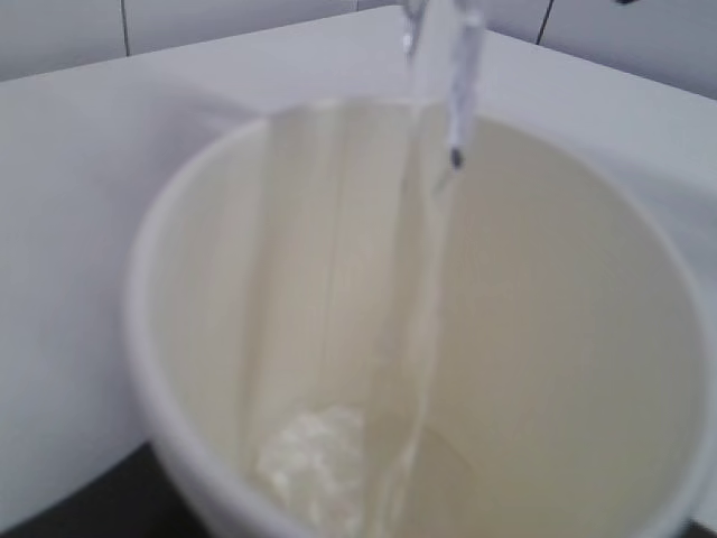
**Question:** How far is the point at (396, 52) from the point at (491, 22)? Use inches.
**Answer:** around 6.5 in

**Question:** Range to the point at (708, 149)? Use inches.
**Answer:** around 15.9 in

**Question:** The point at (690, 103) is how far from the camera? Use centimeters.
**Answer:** around 48.9 cm

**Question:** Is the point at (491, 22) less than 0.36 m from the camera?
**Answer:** no

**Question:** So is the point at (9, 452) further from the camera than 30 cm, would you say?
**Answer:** no

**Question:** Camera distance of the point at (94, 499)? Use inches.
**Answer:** around 2.8 in

